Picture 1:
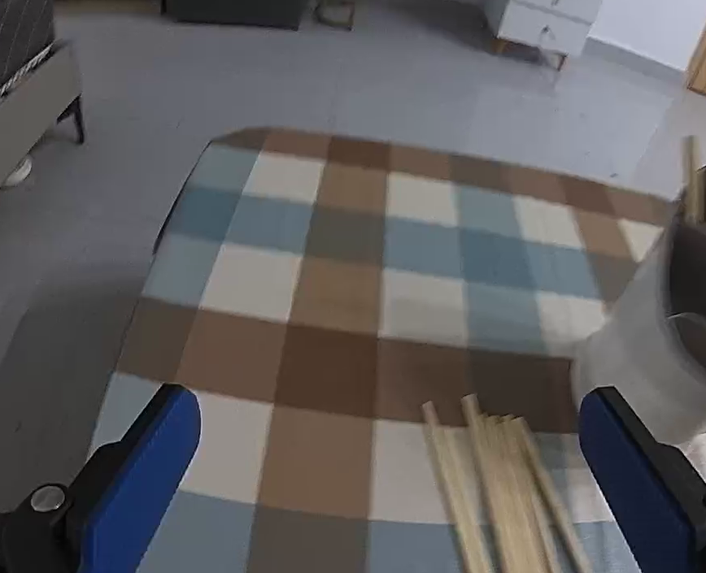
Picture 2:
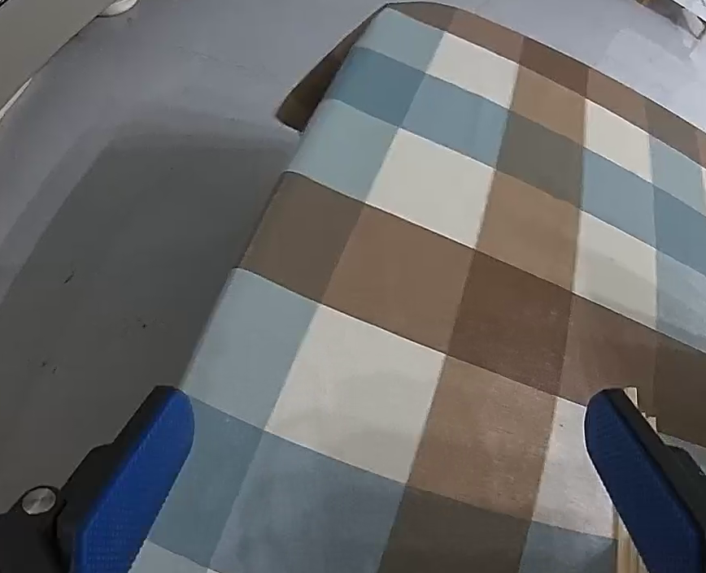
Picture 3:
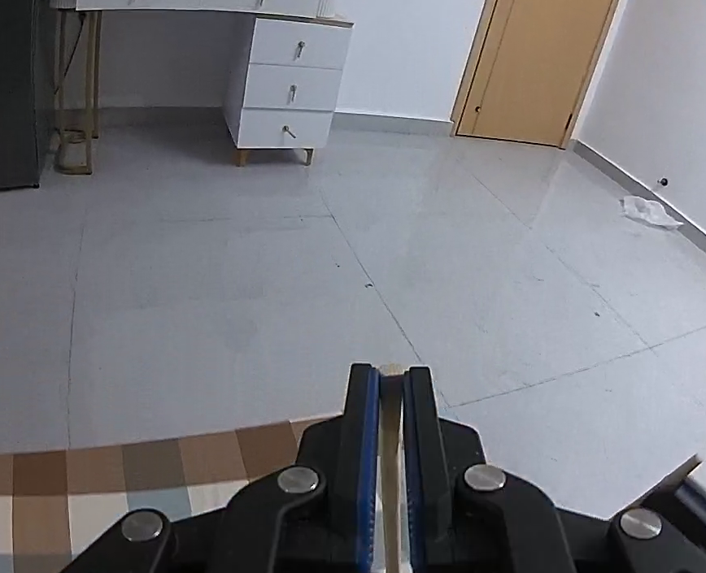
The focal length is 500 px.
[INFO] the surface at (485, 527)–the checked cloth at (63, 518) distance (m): 0.47
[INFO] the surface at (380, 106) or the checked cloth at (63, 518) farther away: surface at (380, 106)
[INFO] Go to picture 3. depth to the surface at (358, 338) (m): 1.19
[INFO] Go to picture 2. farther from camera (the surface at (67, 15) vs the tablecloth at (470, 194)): surface at (67, 15)
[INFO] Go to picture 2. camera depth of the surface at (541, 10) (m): 1.09
